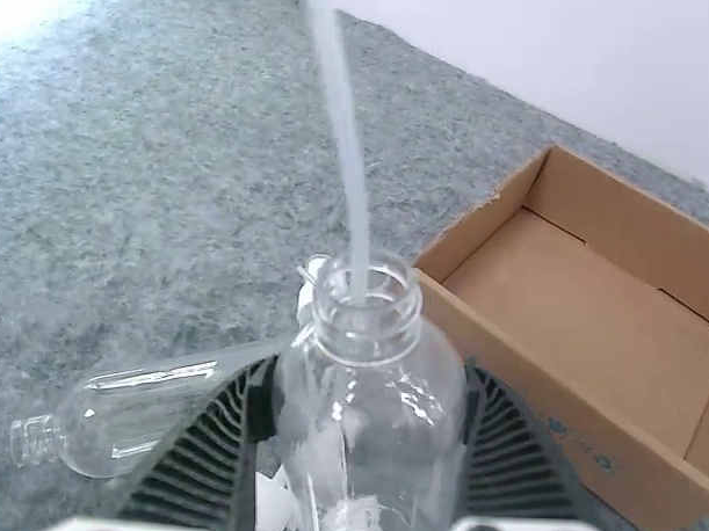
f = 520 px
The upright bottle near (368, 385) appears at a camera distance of 105 millimetres.
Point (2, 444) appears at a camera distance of 221 millimetres.
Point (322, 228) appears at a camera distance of 327 millimetres.
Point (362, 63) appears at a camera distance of 463 millimetres.
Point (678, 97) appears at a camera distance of 393 millimetres.
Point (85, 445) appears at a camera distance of 224 millimetres.
